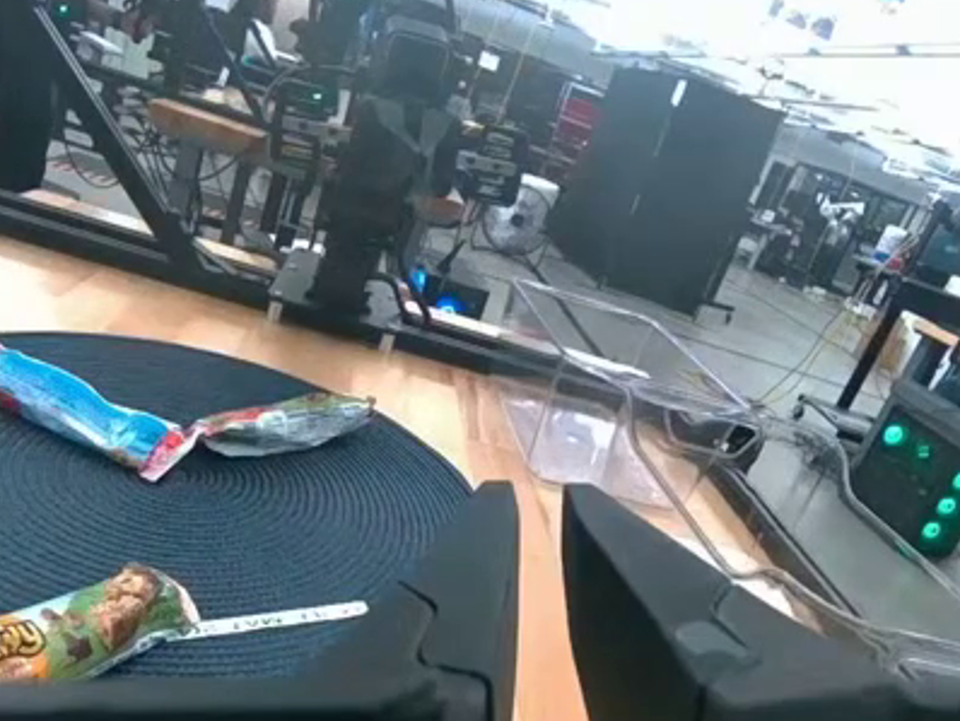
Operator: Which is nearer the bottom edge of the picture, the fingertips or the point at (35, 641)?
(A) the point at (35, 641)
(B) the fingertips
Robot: A
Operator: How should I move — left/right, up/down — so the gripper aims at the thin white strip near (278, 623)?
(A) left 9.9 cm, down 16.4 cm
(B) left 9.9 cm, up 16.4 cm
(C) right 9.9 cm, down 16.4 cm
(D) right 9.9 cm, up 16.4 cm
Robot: A
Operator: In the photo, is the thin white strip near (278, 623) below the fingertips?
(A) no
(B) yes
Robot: B
